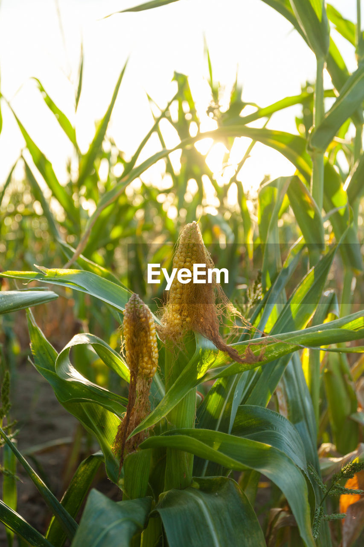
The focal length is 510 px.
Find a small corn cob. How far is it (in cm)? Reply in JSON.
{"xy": [139, 372], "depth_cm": 54.3}
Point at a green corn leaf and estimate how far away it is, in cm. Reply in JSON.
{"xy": [261, 136], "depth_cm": 83.9}
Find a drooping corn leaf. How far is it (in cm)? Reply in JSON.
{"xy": [77, 398], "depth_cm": 60.4}
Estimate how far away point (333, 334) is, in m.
0.570
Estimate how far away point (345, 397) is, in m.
0.993
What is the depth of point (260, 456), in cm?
54.9
